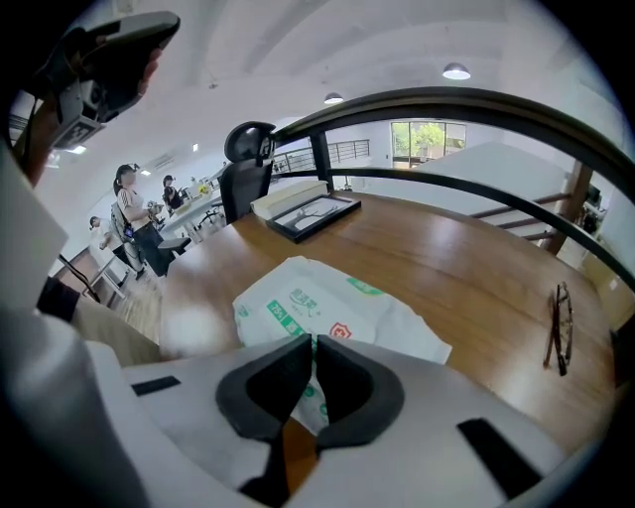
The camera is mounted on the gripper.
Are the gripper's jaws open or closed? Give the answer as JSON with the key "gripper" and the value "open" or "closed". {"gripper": "closed"}
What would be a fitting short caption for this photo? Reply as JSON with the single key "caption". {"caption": "A wrist camera's view of a wooden desk in a bright, busy workspace"}
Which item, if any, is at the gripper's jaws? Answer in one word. Bag
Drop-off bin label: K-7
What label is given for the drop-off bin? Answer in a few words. Bin K-7
What's the depth of the pack @ (341, 304) in this frame in inches? 5.0 inches.
